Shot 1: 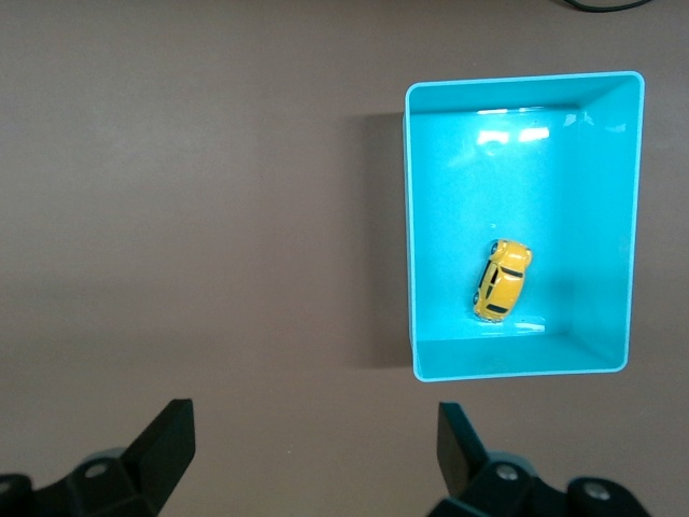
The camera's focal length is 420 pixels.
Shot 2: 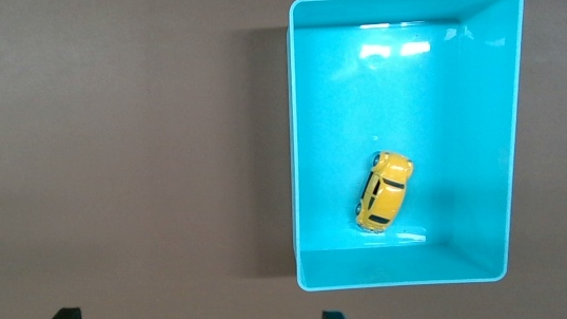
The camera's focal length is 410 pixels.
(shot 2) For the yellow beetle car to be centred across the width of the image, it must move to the left.
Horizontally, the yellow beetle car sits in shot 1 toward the right.
